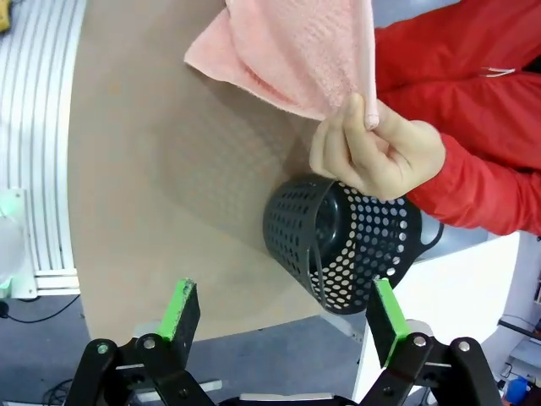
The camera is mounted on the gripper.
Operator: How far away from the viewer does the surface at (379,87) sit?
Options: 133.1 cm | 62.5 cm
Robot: 62.5 cm
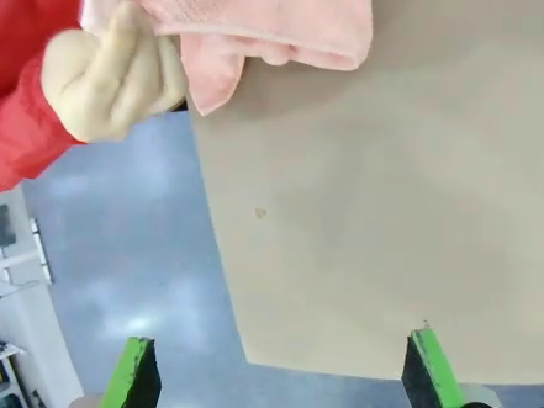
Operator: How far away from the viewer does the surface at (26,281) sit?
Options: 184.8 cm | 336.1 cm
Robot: 336.1 cm
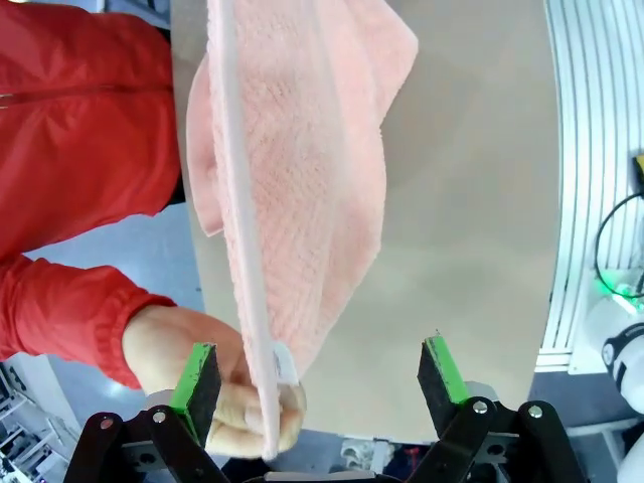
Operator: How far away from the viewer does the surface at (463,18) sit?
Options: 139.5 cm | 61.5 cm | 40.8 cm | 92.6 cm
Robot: 40.8 cm
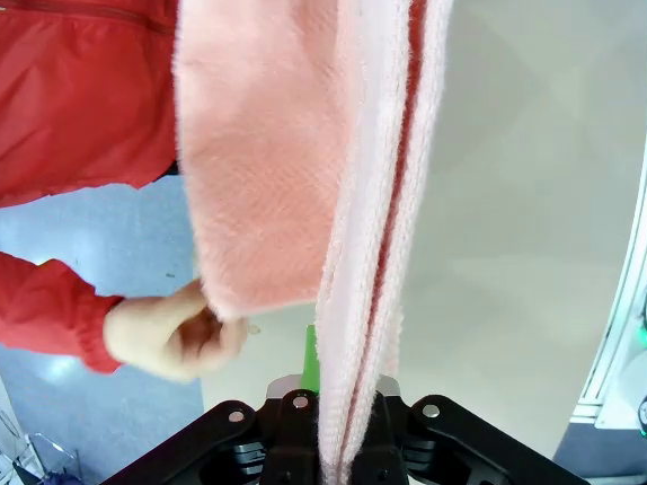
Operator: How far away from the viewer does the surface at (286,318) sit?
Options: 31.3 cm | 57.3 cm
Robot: 57.3 cm
